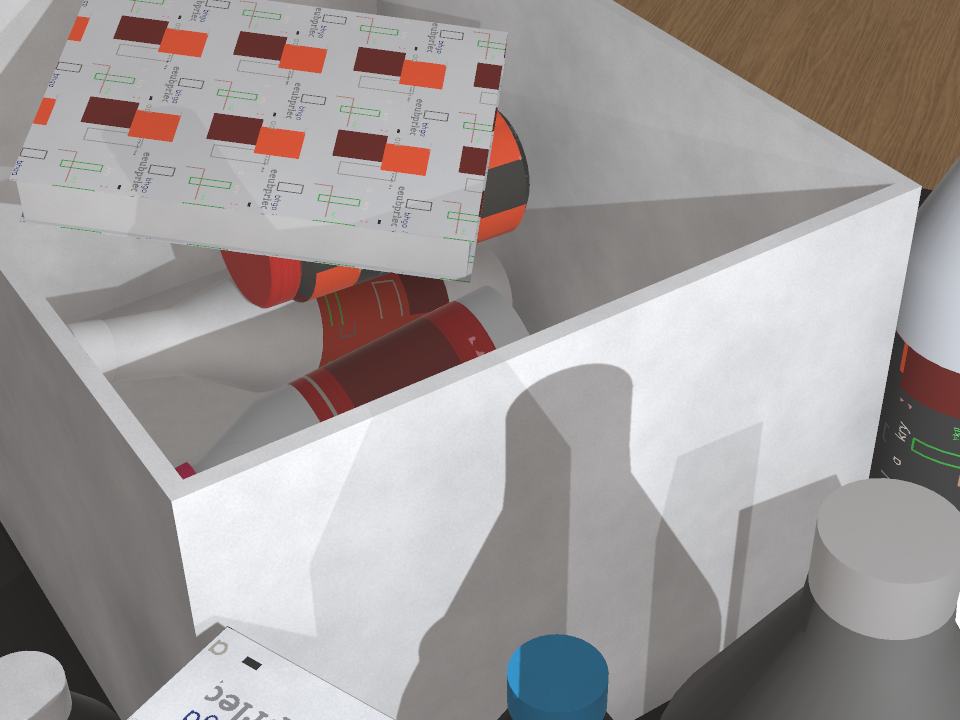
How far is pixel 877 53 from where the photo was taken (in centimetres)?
311.5

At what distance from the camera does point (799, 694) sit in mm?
331

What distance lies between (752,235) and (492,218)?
0.454 ft

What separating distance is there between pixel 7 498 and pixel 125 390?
130 mm

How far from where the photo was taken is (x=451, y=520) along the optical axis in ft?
1.762

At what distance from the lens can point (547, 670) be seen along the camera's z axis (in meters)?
0.473

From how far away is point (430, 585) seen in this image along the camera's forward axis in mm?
549

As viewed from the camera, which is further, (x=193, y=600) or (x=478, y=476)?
(x=478, y=476)

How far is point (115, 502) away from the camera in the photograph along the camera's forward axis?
529 mm

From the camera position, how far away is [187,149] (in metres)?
0.679

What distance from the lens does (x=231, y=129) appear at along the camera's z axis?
0.688m

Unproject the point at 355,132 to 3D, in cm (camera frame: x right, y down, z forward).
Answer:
(-5.4, -9.8, 69.2)

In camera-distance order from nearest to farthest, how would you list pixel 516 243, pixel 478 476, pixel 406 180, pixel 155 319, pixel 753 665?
pixel 753 665, pixel 478 476, pixel 406 180, pixel 155 319, pixel 516 243

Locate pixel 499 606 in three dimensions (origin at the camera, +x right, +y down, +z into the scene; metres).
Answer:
(0.007, 0.089, 0.578)

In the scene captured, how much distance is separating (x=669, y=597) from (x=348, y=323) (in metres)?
0.224

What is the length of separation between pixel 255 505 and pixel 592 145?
334mm

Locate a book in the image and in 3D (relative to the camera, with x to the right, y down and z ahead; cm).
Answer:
(269, 132), at (-9.0, -9.8, 68.8)

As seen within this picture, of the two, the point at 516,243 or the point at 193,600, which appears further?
the point at 516,243
